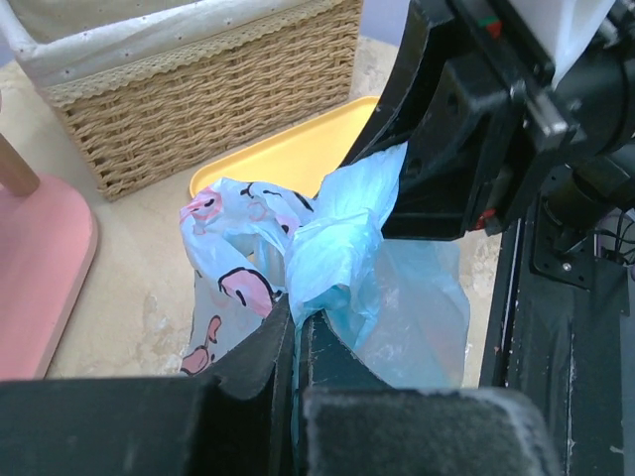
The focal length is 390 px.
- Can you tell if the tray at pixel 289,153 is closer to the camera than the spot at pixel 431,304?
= No
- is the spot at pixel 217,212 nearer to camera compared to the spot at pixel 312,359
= No
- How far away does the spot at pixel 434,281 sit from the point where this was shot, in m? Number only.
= 0.226
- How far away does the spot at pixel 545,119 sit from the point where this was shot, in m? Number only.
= 0.118
